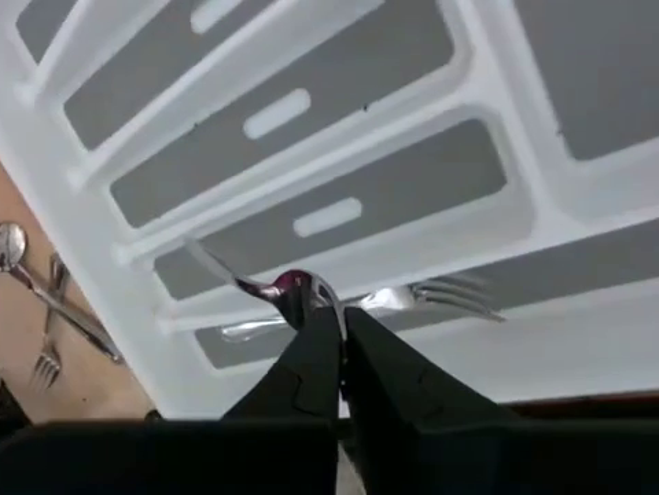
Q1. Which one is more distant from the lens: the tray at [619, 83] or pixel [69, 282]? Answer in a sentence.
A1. I'd go with pixel [69, 282].

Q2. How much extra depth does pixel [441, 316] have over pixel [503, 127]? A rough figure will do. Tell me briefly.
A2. Something like 8 cm.

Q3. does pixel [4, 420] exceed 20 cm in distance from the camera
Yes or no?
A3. yes

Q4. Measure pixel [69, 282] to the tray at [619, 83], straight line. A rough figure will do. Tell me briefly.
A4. Best guess: 38 cm.

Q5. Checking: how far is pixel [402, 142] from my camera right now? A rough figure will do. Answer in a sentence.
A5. I'd estimate 21 cm.

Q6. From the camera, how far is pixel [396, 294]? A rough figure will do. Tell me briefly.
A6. Somewhere near 24 cm.

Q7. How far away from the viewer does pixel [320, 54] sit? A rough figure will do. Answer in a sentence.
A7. It's about 21 cm away.

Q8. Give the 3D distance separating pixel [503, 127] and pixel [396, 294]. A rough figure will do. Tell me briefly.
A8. Around 11 cm.

